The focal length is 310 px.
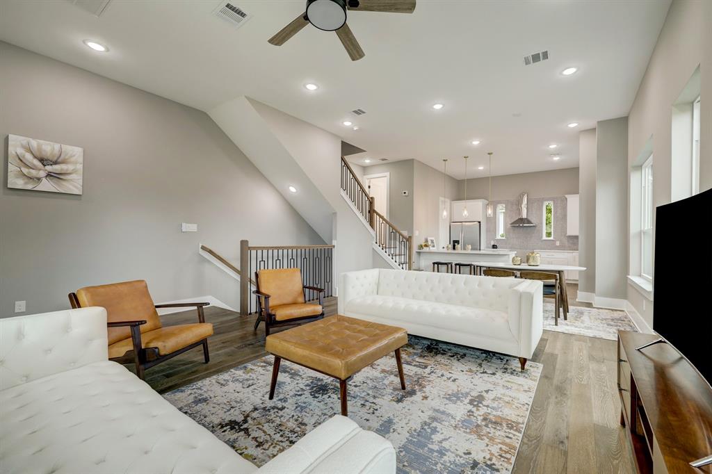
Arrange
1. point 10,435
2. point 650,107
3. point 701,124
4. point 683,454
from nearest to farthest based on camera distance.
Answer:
point 683,454 → point 10,435 → point 701,124 → point 650,107

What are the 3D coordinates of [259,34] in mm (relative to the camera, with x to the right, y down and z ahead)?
(-1015, -2137, 3281)

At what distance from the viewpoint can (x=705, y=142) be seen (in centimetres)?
201

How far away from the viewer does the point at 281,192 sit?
22.0 feet

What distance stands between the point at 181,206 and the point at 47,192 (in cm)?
160

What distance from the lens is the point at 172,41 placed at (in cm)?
340

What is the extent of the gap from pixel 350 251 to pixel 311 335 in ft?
14.0

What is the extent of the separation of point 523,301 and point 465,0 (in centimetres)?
274

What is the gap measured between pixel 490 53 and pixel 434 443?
12.6 ft

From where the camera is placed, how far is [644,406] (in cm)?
128

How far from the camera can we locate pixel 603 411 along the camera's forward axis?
217cm

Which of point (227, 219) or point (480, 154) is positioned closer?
point (227, 219)

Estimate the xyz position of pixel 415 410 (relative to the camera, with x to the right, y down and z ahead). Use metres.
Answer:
(0.42, 1.21, 2.17)

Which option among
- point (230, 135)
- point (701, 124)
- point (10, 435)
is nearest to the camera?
point (10, 435)

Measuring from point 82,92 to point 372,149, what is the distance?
17.1 feet

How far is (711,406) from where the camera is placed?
4.18ft

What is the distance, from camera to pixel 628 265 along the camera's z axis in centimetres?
495

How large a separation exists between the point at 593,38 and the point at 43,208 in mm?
6559

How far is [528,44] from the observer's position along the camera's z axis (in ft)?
11.0

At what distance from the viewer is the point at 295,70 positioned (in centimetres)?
397

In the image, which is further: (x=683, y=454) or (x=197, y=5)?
(x=197, y=5)

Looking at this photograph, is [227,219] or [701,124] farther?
[227,219]

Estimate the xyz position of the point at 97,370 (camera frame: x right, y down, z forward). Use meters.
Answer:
(-1.49, 0.77, 1.79)
